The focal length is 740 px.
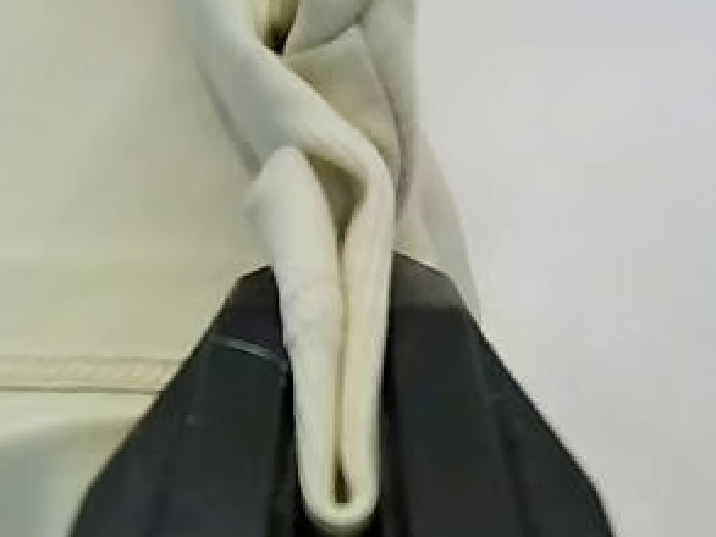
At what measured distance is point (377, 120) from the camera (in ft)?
0.313

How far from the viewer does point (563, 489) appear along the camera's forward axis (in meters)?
0.061

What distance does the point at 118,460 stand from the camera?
0.060 m

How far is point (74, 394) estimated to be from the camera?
0.095 m

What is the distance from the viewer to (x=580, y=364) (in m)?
0.088

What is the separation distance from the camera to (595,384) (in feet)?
0.286

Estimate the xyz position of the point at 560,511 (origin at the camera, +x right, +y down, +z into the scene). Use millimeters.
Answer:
(16, 19, 60)

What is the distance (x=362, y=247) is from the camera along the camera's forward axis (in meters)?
0.079

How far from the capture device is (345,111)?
9.5cm

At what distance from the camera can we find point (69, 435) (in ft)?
0.294
